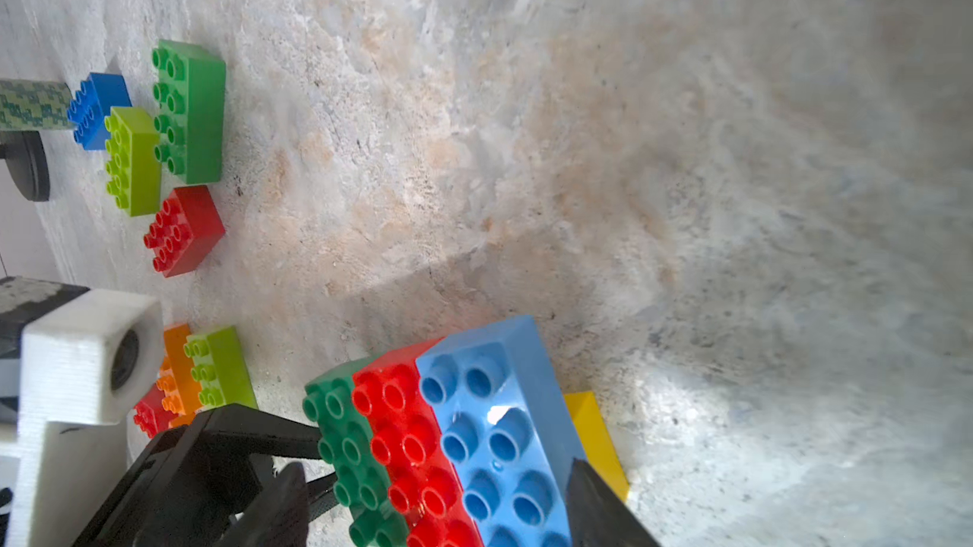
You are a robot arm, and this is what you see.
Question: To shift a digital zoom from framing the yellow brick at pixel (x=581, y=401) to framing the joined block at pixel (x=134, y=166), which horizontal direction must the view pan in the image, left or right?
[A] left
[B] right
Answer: A

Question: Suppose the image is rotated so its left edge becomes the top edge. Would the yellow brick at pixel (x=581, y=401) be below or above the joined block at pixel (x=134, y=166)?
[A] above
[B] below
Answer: B

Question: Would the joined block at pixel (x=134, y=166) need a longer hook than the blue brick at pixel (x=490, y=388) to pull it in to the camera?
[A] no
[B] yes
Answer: B

